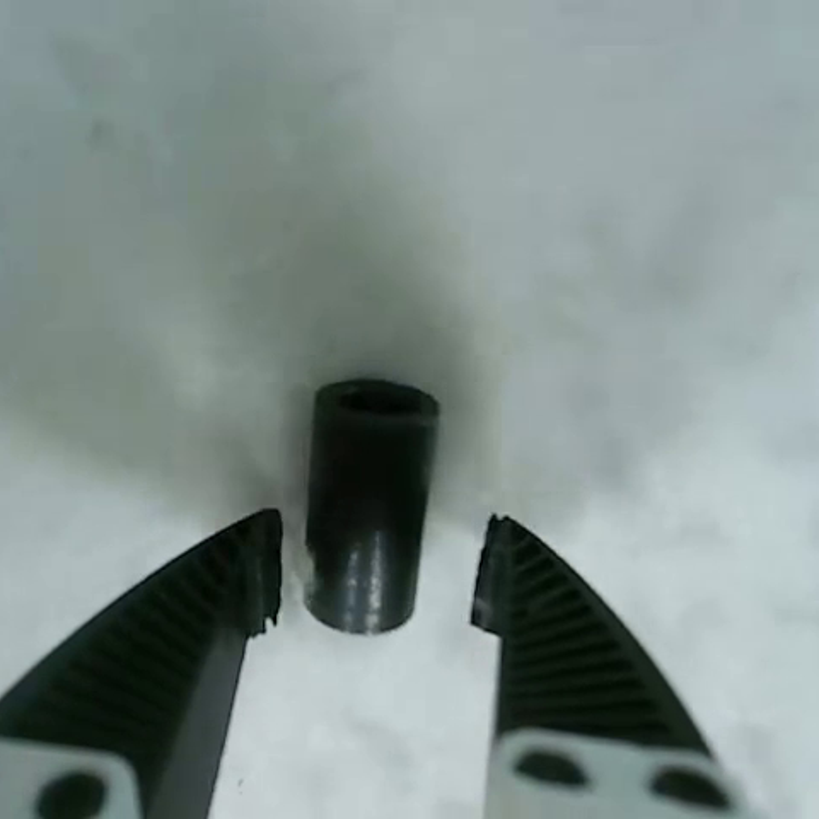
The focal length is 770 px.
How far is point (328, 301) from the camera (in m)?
0.116
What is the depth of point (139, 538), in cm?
12.7
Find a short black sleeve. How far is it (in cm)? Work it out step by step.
Location: (367, 505)
Edge pixels: (351, 634), (379, 381)
Apparent size = sqrt((379 - 351)^2 + (634 - 381)^2) = 255 px
True size ≈ 3.8 cm
Distance from the camera = focal length * true size / apparent size = 770 * 3.8 / 255 = 11.5 cm
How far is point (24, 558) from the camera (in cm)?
12.7
